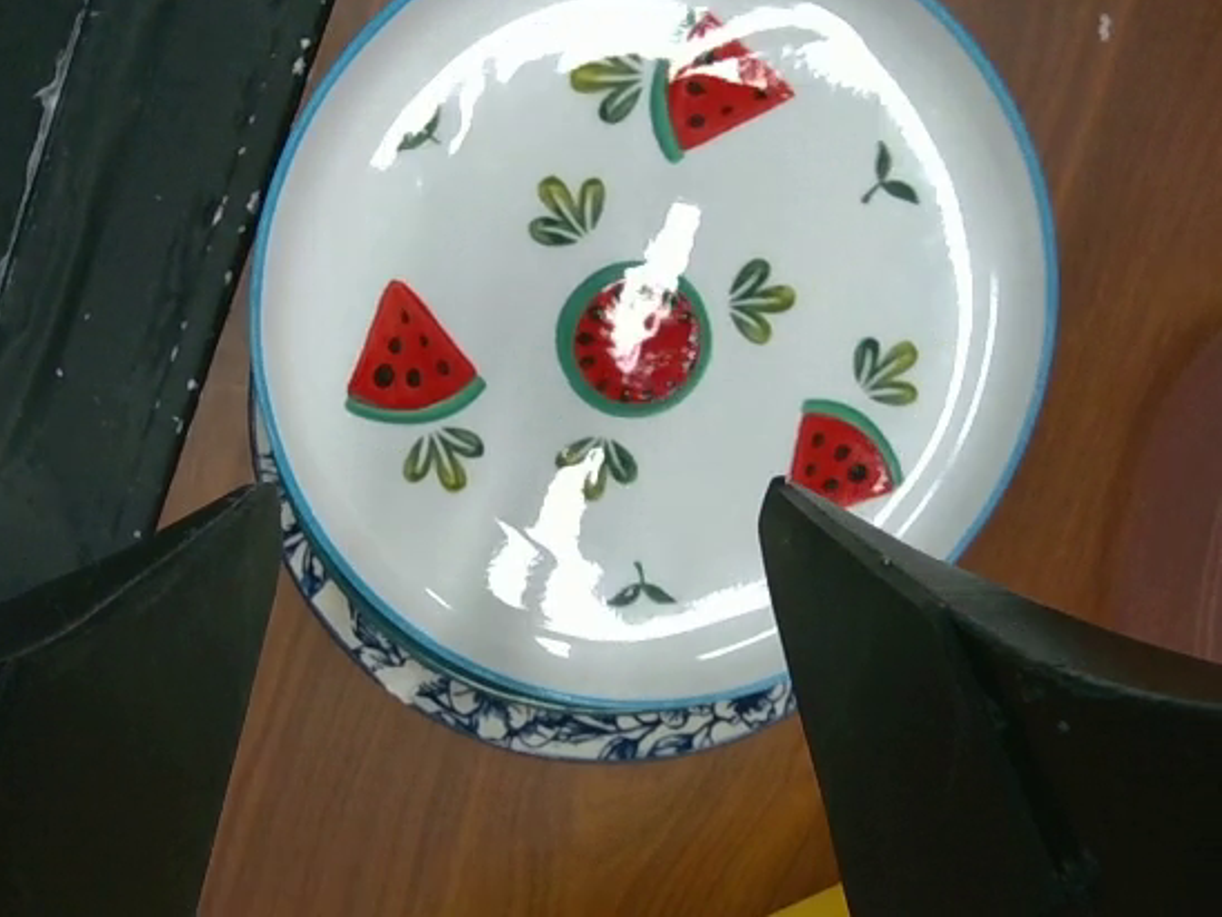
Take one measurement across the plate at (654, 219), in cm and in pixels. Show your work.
True size ≈ 20.2 cm
Edge pixels: (311, 537), (983, 58)
Size in the image = √((983 − 311)² + (537 − 58)²) = 825 px
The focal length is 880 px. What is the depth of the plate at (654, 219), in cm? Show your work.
Depth = focal length × true size ÷ size in the image = 880 × 20.2 ÷ 825 = 21.5 cm
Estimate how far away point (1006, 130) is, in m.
0.21
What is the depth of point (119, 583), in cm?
9.7
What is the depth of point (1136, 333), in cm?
29.2
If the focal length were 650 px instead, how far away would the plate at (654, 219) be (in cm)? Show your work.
Depth = focal length × true size ÷ size in the image = 650 × 20.2 ÷ 825 = 15.9 cm
